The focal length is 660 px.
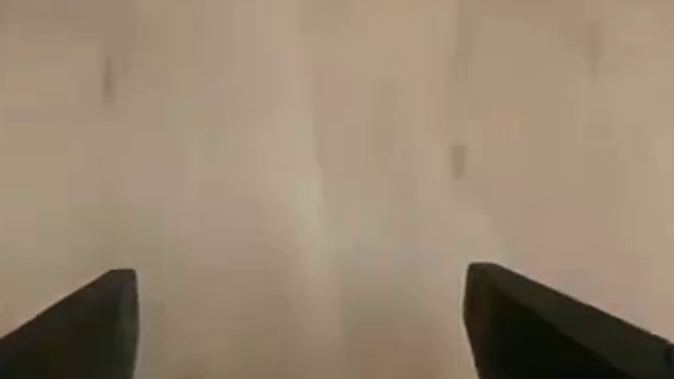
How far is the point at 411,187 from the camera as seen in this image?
0.615ft

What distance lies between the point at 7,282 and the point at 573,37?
17.4 centimetres

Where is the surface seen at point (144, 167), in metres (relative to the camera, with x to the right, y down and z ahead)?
(-0.053, -0.006, 0.176)

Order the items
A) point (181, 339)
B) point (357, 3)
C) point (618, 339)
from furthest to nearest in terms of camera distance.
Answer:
point (357, 3), point (181, 339), point (618, 339)

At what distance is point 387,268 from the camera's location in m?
0.18

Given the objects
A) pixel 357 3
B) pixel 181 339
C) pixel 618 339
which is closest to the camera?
pixel 618 339

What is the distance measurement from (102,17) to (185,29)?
0.02 m

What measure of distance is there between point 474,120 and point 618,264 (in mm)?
55

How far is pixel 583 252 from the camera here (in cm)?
19.3

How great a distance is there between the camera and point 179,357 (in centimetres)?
17.0

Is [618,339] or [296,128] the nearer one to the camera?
[618,339]

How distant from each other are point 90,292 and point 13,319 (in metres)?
0.09

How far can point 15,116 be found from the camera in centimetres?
17.1

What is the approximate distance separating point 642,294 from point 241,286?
10.9 centimetres

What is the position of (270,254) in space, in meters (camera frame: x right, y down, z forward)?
(-0.019, 0.017, 0.178)

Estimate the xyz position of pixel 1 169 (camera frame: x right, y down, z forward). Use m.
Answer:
(-0.092, -0.006, 0.169)

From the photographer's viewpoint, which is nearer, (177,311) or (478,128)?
(177,311)

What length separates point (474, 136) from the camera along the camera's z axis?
7.59 inches

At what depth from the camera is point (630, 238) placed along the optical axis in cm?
19.6

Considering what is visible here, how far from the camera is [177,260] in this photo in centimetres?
17.3

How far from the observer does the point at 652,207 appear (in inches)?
7.80

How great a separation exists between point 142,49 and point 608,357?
0.14 metres

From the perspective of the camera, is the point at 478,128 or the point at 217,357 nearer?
the point at 217,357
